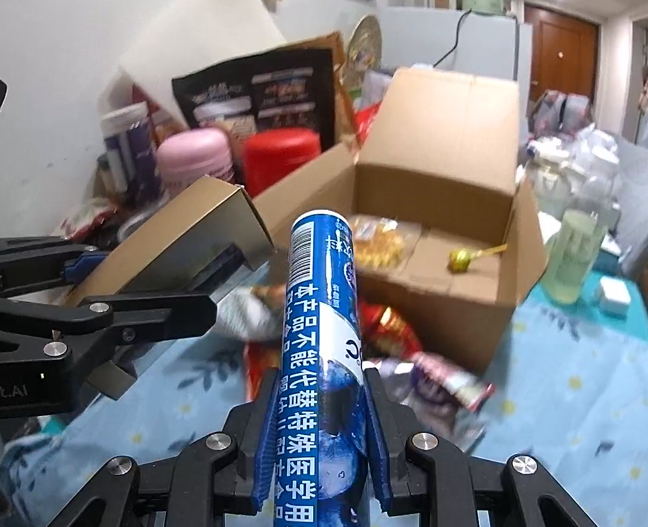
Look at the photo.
How much distance separates the camera from pixel (464, 108) (meters)?
Answer: approx. 0.46 m
What's the additional depth of pixel (316, 56) compared with pixel (135, 252) (meters)?
Answer: approx. 0.28 m
the depth at pixel (253, 39) (meters)?
Answer: approx. 0.54 m
